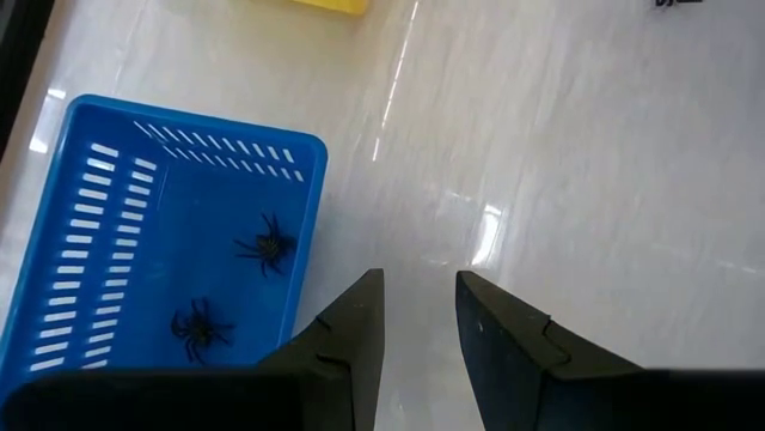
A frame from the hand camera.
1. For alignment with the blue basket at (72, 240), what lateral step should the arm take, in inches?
Close to 6.0 inches left.
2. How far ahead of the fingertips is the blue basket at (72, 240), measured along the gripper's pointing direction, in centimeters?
Estimated 6.2 centimeters.
